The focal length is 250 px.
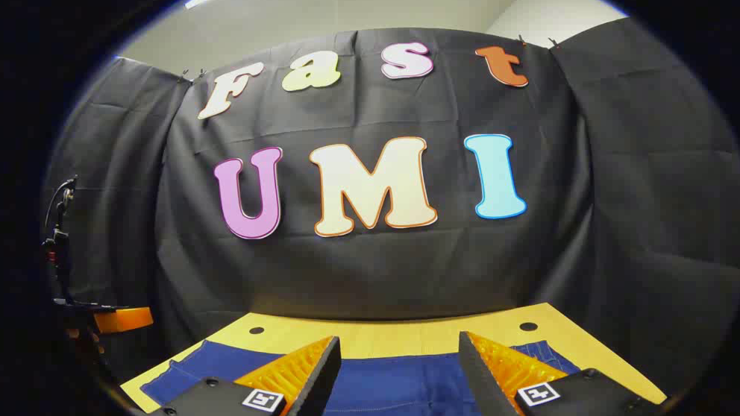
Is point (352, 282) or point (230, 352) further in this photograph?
point (352, 282)

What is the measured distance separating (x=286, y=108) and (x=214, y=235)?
585 mm

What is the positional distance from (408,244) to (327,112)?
0.56 metres

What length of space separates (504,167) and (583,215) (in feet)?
1.21

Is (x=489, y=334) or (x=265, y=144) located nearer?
(x=489, y=334)

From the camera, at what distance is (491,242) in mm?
649

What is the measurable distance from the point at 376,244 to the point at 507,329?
475 millimetres

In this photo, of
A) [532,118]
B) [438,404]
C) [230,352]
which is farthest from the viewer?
[532,118]

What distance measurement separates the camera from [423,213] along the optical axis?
683mm

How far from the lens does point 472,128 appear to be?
676mm

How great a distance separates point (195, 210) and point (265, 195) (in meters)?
0.35

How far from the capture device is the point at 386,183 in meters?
0.70

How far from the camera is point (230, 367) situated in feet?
1.26

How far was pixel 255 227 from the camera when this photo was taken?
749mm

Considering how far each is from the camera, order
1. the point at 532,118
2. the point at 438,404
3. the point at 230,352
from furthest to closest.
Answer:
the point at 532,118, the point at 230,352, the point at 438,404

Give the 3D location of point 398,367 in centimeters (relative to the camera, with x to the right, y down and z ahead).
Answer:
(5.1, 38.9, 40.5)

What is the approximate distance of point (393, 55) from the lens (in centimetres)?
74.4

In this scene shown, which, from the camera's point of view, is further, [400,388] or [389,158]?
[389,158]

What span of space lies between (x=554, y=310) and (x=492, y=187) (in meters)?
0.49

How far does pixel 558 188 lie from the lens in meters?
0.61

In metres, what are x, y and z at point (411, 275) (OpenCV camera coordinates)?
(0.123, 0.230, 0.684)

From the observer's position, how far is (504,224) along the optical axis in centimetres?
64.4

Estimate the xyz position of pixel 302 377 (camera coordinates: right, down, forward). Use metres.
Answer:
(-0.037, 0.091, 0.085)
